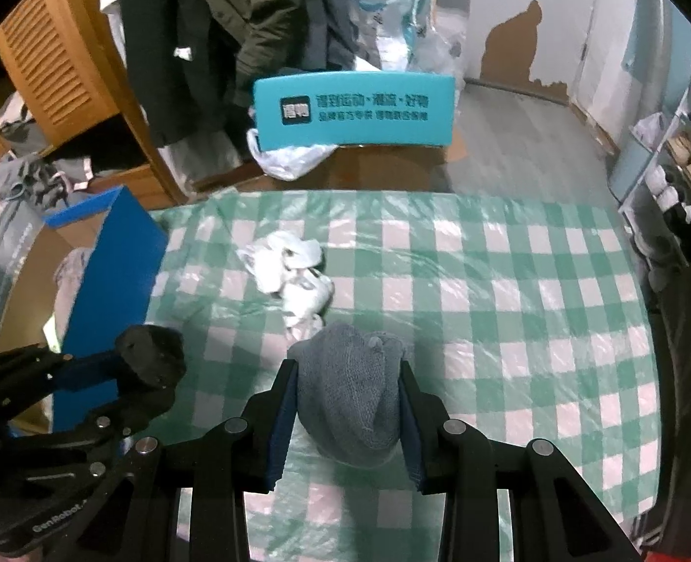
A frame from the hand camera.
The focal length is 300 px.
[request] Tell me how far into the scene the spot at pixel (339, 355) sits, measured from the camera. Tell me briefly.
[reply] 102 mm or so.
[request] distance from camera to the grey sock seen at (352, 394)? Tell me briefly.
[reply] 92 mm or so.
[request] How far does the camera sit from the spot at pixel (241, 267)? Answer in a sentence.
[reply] The depth is 324 mm.
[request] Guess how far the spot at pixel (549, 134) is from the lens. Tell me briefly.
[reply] Somewhere near 1013 mm.
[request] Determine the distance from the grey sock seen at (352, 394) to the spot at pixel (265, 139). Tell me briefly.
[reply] About 514 mm, straight-line.
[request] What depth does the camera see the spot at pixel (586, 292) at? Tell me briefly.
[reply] Approximately 274 mm.
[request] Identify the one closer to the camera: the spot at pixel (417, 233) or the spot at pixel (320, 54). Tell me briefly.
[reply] Should be the spot at pixel (417, 233).
